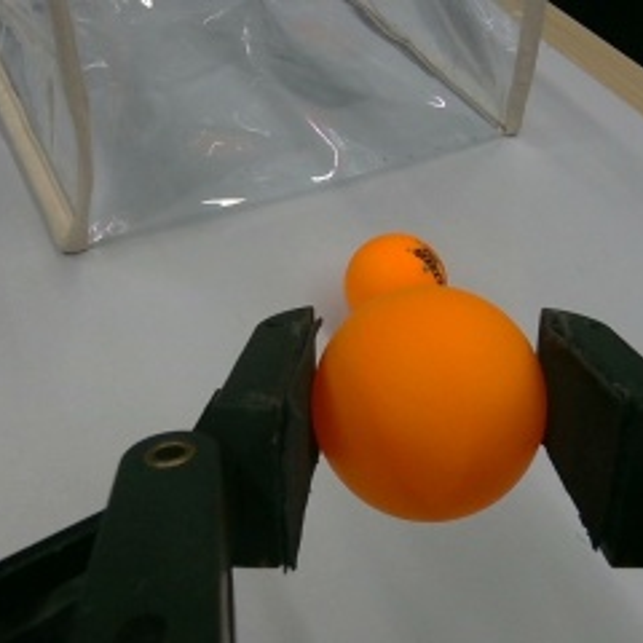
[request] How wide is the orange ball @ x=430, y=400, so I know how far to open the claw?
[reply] Just about 3.5 cm.
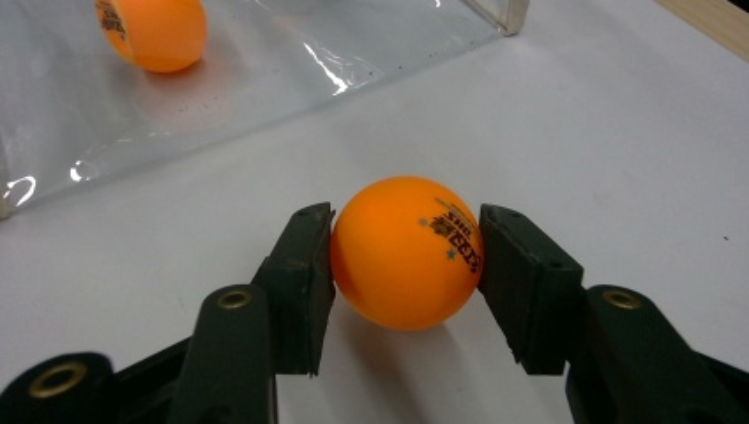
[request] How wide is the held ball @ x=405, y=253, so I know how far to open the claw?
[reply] Just about 3.4 cm.
